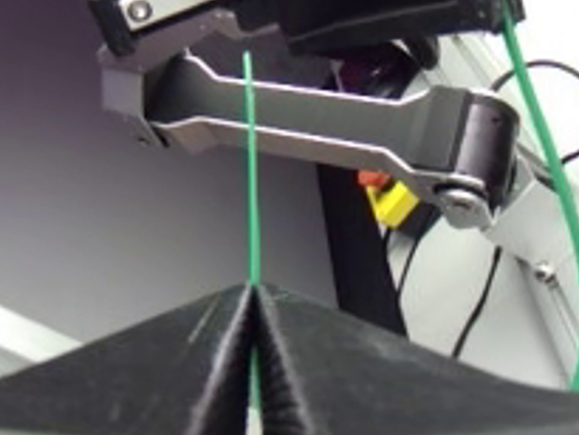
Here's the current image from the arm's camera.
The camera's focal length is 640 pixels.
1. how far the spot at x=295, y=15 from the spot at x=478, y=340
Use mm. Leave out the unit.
449
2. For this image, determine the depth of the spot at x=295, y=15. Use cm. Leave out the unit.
15.8
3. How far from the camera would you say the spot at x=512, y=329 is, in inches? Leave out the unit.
20.1
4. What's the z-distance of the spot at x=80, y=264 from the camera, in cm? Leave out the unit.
159.0
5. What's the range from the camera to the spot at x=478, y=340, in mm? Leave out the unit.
543
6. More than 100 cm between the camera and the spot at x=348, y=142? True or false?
False
